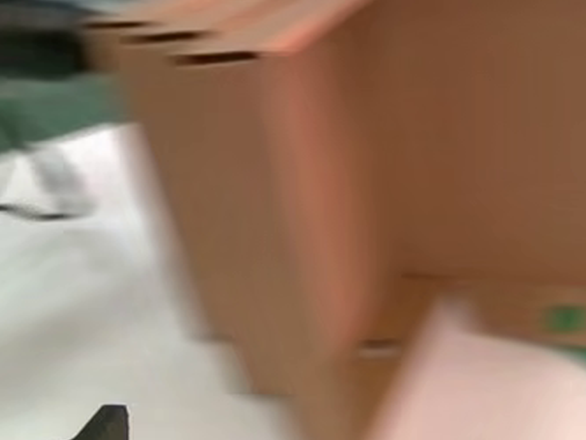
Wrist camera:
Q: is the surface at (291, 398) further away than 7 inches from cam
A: yes
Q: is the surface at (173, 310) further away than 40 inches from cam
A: no
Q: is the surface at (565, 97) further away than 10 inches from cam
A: yes
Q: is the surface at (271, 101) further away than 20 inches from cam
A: no
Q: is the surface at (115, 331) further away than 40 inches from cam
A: no
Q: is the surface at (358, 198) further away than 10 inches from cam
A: yes
